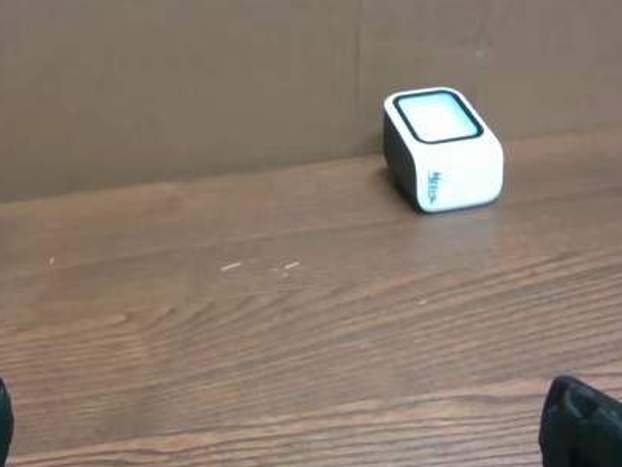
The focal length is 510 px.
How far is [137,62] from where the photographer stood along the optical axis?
56.3 cm

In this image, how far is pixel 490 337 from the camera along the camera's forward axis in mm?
358

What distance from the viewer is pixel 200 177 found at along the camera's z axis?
623 millimetres

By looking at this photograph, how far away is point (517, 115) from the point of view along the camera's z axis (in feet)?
2.18

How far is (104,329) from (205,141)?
0.31 m

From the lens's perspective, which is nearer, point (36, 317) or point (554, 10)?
point (36, 317)

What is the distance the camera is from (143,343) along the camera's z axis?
364mm

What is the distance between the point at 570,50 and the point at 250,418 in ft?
1.92

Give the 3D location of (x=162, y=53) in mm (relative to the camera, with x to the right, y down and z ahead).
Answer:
(-171, -207, 562)

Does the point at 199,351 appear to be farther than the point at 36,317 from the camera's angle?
No

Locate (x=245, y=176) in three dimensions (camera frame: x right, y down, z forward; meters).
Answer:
(-0.081, -0.071, 0.616)

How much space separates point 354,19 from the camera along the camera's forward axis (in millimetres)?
575

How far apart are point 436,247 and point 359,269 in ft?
0.25

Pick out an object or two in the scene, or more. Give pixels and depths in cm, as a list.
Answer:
- cardboard wall (79, 53): 55.0 cm

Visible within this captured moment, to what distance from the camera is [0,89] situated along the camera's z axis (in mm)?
557

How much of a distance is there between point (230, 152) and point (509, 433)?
17.96 inches

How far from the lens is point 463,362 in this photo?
339mm

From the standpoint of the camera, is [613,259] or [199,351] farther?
[613,259]
